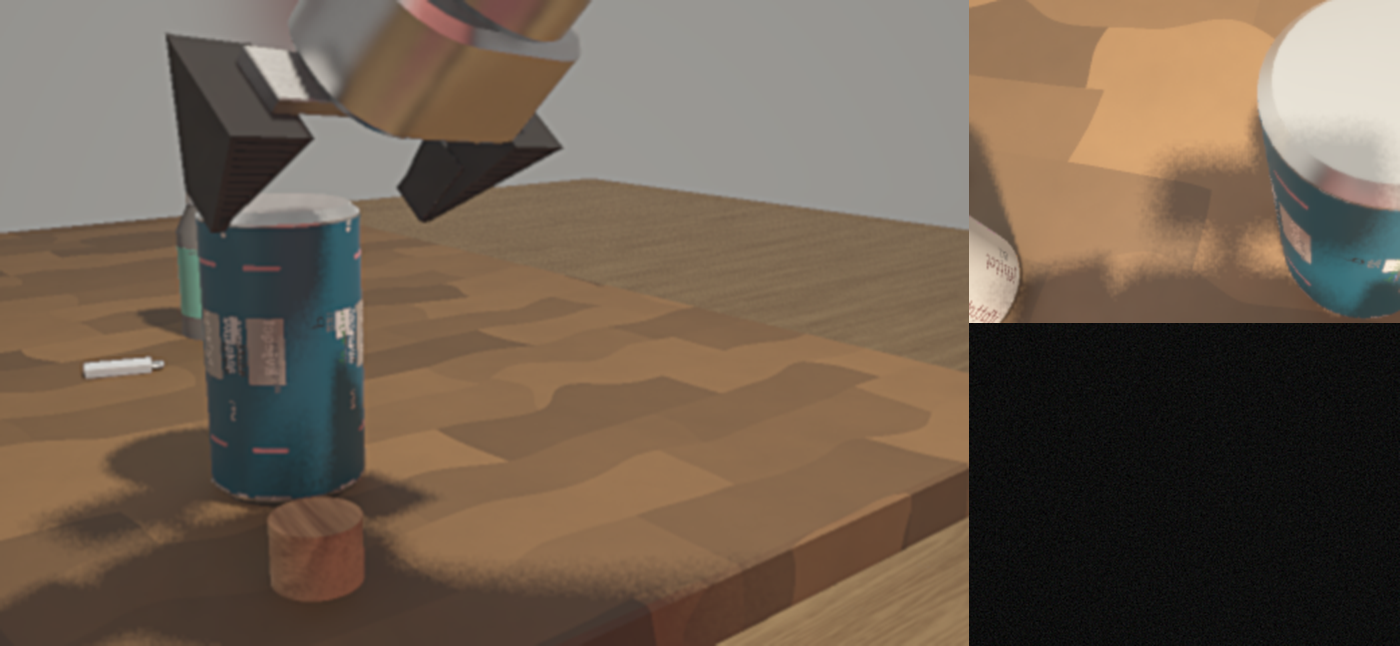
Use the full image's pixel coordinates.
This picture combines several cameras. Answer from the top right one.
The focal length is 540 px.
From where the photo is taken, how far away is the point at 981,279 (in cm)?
22.5

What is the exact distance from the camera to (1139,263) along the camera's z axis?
0.812ft

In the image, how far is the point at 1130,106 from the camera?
11.41 inches

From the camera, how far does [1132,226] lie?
0.26 meters

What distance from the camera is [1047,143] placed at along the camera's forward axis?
290 millimetres

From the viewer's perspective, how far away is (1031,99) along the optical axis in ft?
1.00
